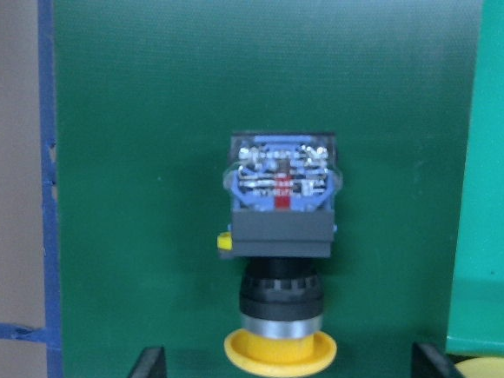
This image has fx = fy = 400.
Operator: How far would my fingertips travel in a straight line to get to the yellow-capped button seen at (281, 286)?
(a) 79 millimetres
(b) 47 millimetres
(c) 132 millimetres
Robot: b
